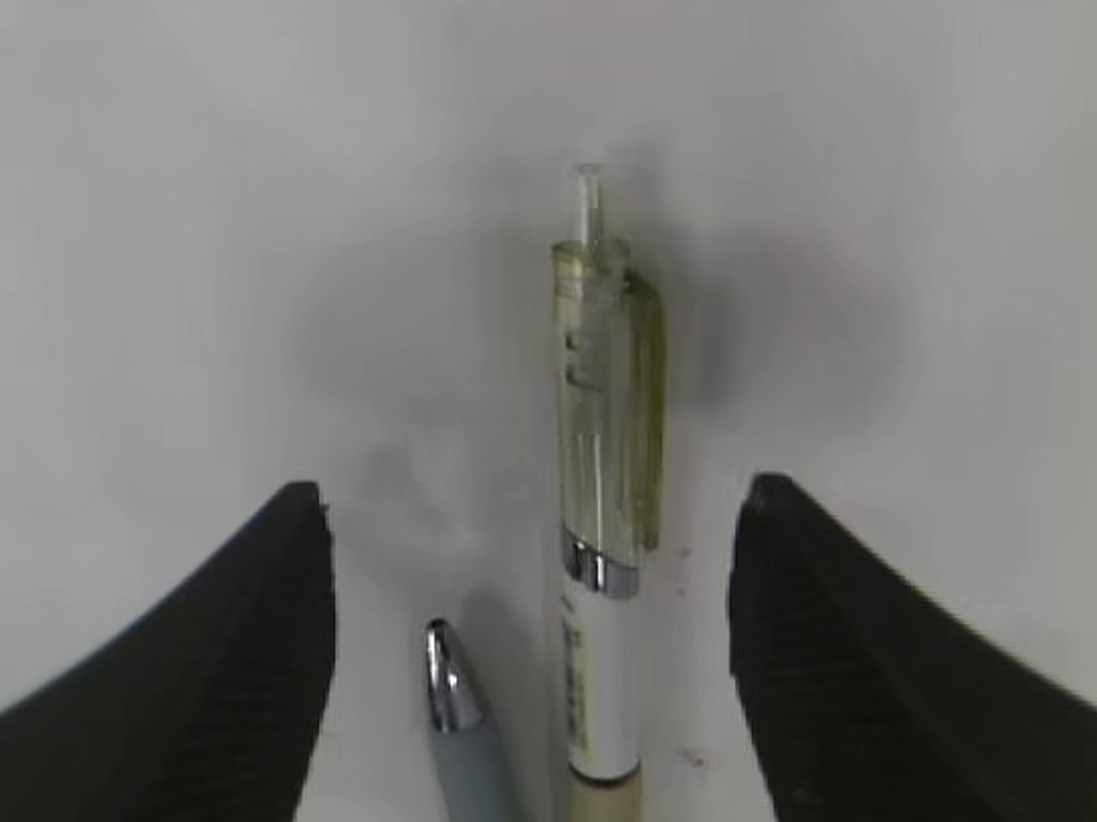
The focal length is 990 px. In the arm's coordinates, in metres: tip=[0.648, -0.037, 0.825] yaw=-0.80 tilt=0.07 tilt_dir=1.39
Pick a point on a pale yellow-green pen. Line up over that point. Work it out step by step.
Pale yellow-green pen: at (607, 518)
Where the gripper would land: (532, 401)
Error right in the image: about 0.011 m
Error up in the image: about -0.013 m
Image right, in the arm's axes = (cos(yaw), sin(yaw)) = (cos(-0.80), sin(-0.80)) = (0.697, -0.717)
Image up, in the arm's axes = (-sin(yaw), cos(yaw)) = (0.717, 0.697)
Move = error right * image right + error up * image up = 0.011 * (0.697, -0.717) + (-0.013) * (0.717, 0.697) = (-0.002, -0.017) m
Target = tip + move = (0.648, -0.037) + (-0.002, -0.017) = (0.646, -0.054) m
Length of the move = sqrt((-0.002)^2 + (-0.017)^2) = 0.017 m
Lined up before the move (within 0.02 m)? 0.017 < 0.02, so yes
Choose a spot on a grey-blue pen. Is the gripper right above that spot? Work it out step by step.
Grey-blue pen: at (463, 730)
Where the gripper would land: (532, 401)
Error right in the image: about -0.010 m
Error up in the image: about -0.050 m
Image right, in the arm's axes = (cos(yaw), sin(yaw)) = (cos(-0.80), sin(-0.80)) = (0.697, -0.717)
Image up, in the arm's axes = (-sin(yaw), cos(yaw)) = (0.717, 0.697)
Move = error right * image right + error up * image up = -0.010 * (0.697, -0.717) + (-0.050) * (0.717, 0.697) = (-0.043, -0.028) m
Target = tip + move = (0.648, -0.037) + (-0.043, -0.028) = (0.605, -0.065) m
Length of the move = sqrt((-0.043)^2 + (-0.028)^2) = 0.051 m
Lined up (within 0.02 m)? 0.051 >= 0.02, so no
